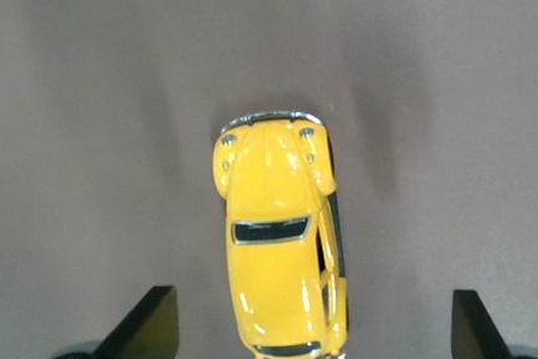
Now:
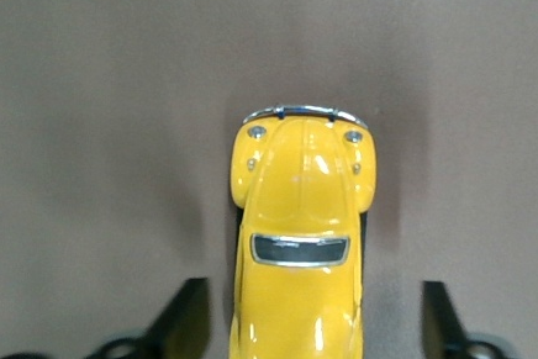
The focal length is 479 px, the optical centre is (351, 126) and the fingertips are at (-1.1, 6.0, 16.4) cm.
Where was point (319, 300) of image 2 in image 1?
[290, 269]
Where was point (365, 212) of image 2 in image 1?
[333, 194]
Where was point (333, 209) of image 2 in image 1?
[294, 194]
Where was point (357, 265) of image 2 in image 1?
[322, 238]
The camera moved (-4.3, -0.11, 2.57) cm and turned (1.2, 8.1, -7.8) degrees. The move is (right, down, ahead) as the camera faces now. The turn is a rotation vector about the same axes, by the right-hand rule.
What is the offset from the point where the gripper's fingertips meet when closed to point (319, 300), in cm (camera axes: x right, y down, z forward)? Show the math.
In image 1: (290, 269)
Lens distortion: small
Without the rotation = (290, 269) rotated by (-1.2, -8.1, 7.8) degrees = (198, 270)
Parallax in x = 198 - 319 = -121 px
Pixels from centre = 198 - 351 = -153 px
Depth = (focal length · move right - pixels from centre · move ahead) / parallax = (479 · (-4.3) - (-153) · 2.57) / (-121) = (-2059.7 - (-393.21)) / (-121) = -1666.49 / (-121) = 13.8 cm
Right of the camera = (x - centre x) · depth / focal length = (319 - 351) · 13.8 / 479 = -0.9 cm
Down from the camera = (y - centre y) · depth / focal length = (300 - 126) · 13.8 / 479 = 5.0 cm
Offset = (right, down, depth) - fingertips = (-0.9, 5.0, 13.8) - (-1.1, 6.0, 16.4) = (0.2, -1.0, -2.6) cm
Between the fingers? maybe
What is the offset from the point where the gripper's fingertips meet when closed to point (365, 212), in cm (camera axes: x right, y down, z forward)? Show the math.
In image 1: (333, 194)
Lens distortion: small
Without the rotation = (333, 194) rotated by (-1.2, -8.1, 7.8) degrees = (254, 198)
Parallax in x = 254 - 365 = -111 px
Pixels from centre = 254 - 351 = -97 px
Depth = (focal length · move right - pixels from centre · move ahead) / parallax = (479 · (-4.3) - (-97) · 2.57) / (-111) = (-2059.7 - (-249.29)) / (-111) = -1810.41 / (-111) = 16.3 cm
Right of the camera = (x - centre x) · depth / focal length = (365 - 351) · 16.3 / 479 = 0.5 cm
Down from the camera = (y - centre y) · depth / focal length = (212 - 126) · 16.3 / 479 = 2.9 cm
Offset = (right, down, depth) - fingertips = (0.5, 2.9, 16.3) - (-1.1, 6.0, 16.4) = (1.6, -3.1, -0.1) cm
Between the fingers? no
